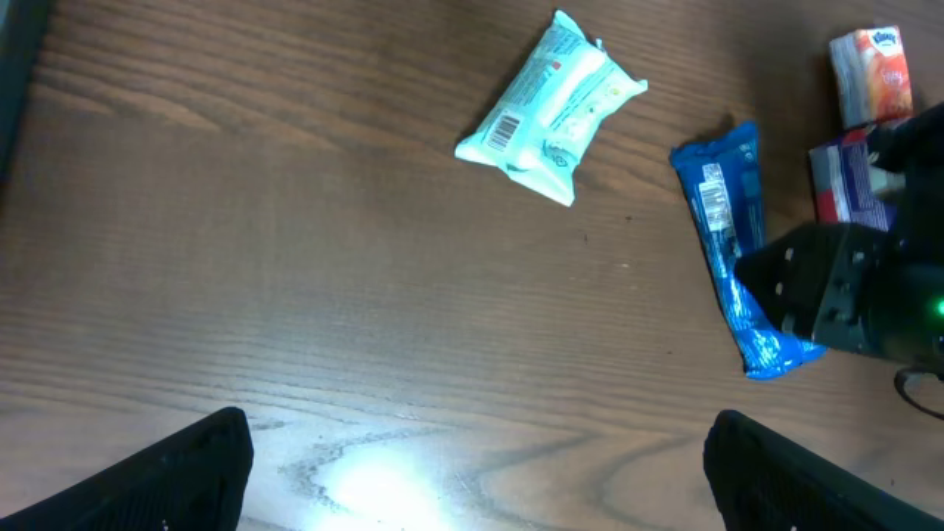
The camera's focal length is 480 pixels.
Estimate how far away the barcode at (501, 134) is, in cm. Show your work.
Real size ~ 2.4 cm
Opposite edges: (495, 147), (512, 115)
Apparent size = sqrt((512 - 495)**2 + (147 - 115)**2) = 36 px
Depth = focal length * real size / apparent size = 480 * 2.4 / 36 = 32.0 cm
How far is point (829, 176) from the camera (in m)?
0.375
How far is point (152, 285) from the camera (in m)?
0.294
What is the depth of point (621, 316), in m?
0.360
